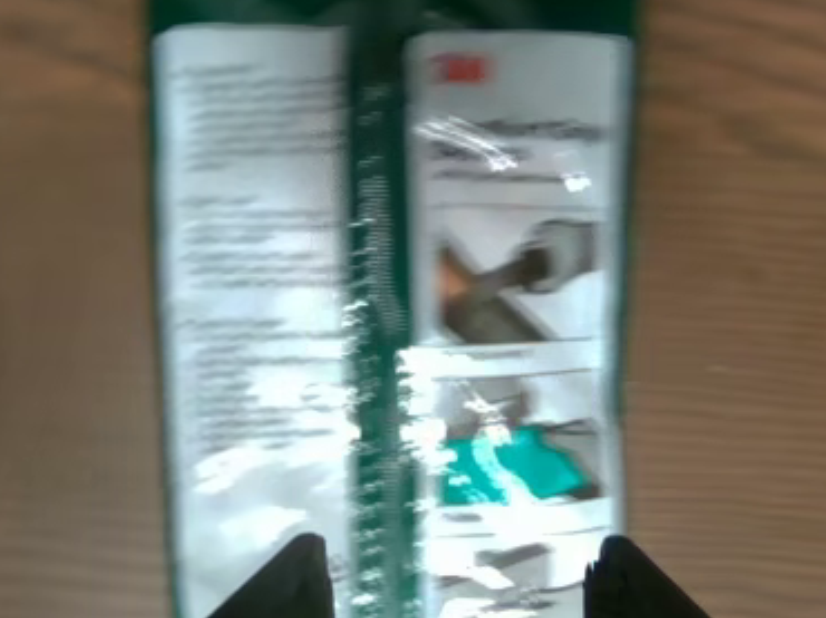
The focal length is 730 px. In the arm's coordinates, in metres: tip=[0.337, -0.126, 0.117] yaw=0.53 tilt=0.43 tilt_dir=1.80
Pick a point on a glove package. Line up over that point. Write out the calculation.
Glove package: at (391, 54)
Where the gripper would land: (398, 422)
Offset right in the picture ≈ -0.003 m
Offset up in the picture ≈ 0.100 m
Picture right, in the arm's axes = (cos(yaw), sin(yaw)) = (cos(0.53), sin(0.53)) = (0.863, 0.506)
Picture up, in the arm's axes = (-sin(yaw), cos(yaw)) = (-0.506, 0.863)
Move = offset right · picture right + offset up · picture up = -0.003 · (0.863, 0.506) + 0.100 · (-0.506, 0.863) = (-0.053, 0.085) m
Goal = tip + move = (0.337, -0.126) + (-0.053, 0.085) = (0.284, -0.041) m
Distance to move = √((-0.053)² + 0.085²) = 0.100 m
Lined up to begin with (within 0.02 m)? 0.100 ≥ 0.02, so no
